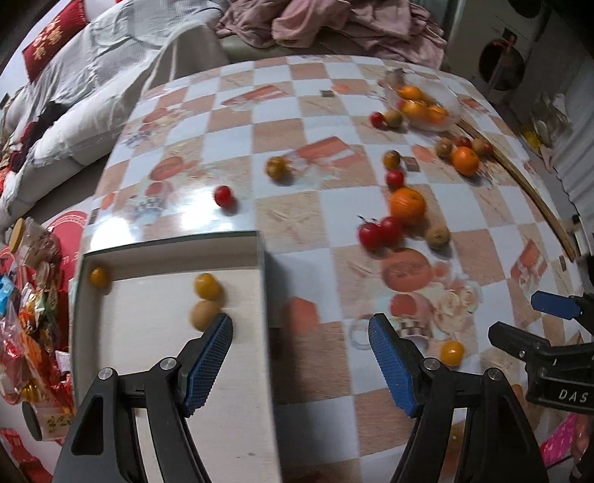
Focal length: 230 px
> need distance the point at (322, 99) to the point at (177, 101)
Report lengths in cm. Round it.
About 26 centimeters.
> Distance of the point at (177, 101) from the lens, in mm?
338 millimeters, roughly.
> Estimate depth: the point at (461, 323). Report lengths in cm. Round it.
17 centimeters or so.
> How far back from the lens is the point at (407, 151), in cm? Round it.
About 26 centimeters.
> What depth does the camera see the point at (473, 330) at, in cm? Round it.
Depth: 17 centimeters.
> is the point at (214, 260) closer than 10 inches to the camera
Yes.
